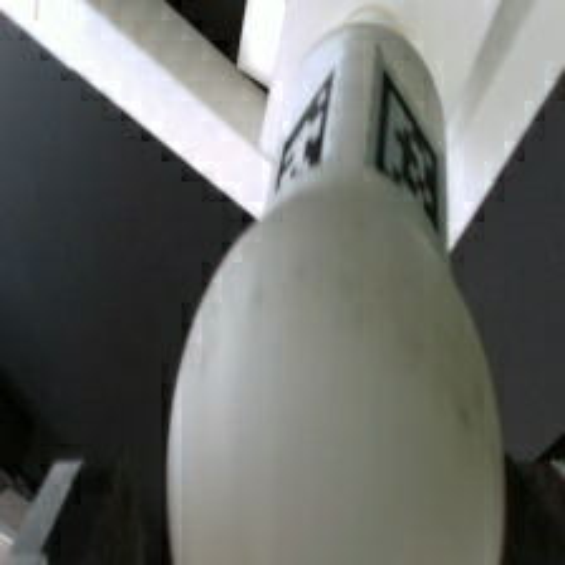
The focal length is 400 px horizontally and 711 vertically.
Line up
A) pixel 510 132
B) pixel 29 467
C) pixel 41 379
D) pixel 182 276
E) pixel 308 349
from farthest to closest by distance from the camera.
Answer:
pixel 29 467
pixel 41 379
pixel 182 276
pixel 510 132
pixel 308 349

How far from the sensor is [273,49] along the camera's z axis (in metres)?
0.185

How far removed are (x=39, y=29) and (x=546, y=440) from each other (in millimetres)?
327

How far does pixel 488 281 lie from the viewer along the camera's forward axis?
9.10 inches

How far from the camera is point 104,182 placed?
9.02 inches

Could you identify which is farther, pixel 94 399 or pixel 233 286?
pixel 94 399

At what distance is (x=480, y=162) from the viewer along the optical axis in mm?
170

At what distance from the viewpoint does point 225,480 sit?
0.061m

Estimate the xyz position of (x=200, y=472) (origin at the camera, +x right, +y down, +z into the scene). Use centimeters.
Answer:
(-1.4, 1.7, 6.3)

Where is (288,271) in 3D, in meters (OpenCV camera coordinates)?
(0.000, -0.001, 0.061)

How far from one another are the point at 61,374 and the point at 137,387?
0.190ft

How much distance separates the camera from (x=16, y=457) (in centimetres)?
31.3

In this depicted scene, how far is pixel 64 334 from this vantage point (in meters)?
0.282

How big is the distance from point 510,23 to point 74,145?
0.214m

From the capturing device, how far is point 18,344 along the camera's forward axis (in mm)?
292

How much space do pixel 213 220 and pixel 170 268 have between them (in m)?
0.038

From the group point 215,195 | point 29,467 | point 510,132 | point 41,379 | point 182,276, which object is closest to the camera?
point 510,132

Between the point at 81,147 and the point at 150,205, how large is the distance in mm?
39

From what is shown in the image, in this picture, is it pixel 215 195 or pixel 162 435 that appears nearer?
pixel 215 195

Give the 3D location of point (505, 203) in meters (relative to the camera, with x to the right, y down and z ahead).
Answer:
(0.115, -0.022, 0.211)

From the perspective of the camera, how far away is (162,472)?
0.339m

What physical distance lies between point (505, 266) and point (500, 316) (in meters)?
0.023

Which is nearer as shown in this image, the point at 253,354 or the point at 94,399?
the point at 253,354
